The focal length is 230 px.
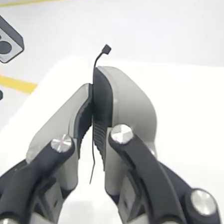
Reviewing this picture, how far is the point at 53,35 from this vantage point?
2.209 meters

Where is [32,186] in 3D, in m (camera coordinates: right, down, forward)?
(-0.025, 0.023, 0.071)

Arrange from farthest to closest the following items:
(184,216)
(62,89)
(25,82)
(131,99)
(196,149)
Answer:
(25,82) → (62,89) → (196,149) → (131,99) → (184,216)

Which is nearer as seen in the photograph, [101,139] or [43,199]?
[43,199]

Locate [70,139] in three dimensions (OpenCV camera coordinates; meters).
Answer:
(-0.016, 0.010, 0.086)

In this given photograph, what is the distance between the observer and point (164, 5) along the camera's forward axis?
6.065 ft

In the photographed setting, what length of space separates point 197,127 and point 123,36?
153.1 centimetres

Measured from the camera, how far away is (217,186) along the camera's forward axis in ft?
1.102

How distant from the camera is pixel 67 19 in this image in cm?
232.1

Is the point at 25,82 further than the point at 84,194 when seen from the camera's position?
Yes

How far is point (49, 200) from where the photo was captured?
0.078 metres

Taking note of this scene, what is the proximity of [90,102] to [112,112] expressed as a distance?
15mm

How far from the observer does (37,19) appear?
2.610 metres

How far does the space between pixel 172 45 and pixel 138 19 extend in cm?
51.3

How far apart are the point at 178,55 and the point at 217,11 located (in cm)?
48.4

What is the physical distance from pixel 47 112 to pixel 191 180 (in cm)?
34.0

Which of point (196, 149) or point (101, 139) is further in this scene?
point (196, 149)

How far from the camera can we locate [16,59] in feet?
7.033

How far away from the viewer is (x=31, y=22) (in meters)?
2.615

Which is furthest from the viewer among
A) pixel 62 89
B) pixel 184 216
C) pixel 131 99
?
pixel 62 89

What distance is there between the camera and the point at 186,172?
14.09 inches

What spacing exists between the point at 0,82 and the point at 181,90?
6.385ft

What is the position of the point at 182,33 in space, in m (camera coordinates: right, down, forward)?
(0.496, -0.571, 1.565)
